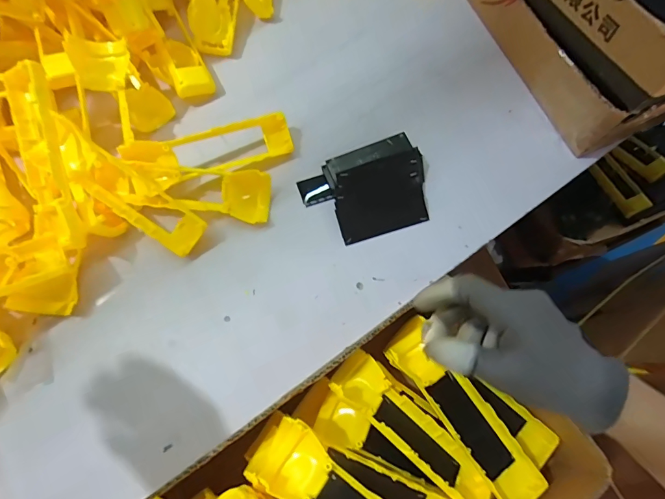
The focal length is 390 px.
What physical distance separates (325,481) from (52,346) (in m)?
0.279

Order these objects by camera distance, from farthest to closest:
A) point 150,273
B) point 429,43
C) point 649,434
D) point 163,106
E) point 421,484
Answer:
point 429,43 → point 163,106 → point 150,273 → point 421,484 → point 649,434

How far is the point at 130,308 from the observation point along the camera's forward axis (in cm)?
37.8

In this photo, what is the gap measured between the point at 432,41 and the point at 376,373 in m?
0.393

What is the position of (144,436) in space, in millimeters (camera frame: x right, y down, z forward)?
(-168, 167, 351)

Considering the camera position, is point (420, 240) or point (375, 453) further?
point (420, 240)

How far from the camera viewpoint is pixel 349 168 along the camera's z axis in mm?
406

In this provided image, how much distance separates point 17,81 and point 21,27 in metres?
0.104

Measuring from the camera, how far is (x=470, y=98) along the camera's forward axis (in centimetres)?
46.1

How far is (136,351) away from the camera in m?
0.369

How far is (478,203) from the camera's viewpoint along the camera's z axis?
42.0 centimetres

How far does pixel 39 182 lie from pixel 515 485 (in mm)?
504

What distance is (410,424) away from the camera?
1.175 feet

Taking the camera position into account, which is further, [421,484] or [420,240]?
[420,240]

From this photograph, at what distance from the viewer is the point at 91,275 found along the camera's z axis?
38.2 centimetres

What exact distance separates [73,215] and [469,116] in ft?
1.392

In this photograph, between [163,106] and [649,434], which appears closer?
[649,434]

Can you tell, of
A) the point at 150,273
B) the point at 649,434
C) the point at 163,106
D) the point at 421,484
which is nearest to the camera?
the point at 649,434

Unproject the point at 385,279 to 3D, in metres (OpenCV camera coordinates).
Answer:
(0.053, 0.030, 0.392)

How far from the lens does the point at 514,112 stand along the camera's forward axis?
45.6cm

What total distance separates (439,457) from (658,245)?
875 mm

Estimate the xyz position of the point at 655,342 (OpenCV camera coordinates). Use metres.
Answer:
(0.422, 0.121, 0.513)

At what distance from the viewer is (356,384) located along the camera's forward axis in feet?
1.199
